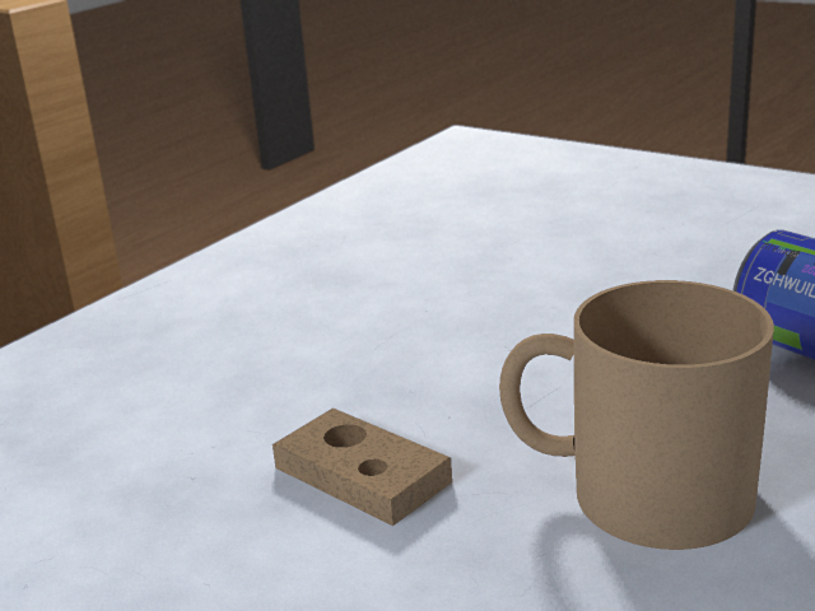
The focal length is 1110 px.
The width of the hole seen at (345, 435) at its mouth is 0.02 m.
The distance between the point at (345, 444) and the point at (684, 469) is 0.19 m.
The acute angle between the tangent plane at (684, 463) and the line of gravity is 1 degree.
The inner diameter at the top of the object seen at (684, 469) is 0.08 m.
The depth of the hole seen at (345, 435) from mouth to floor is 0.01 m.
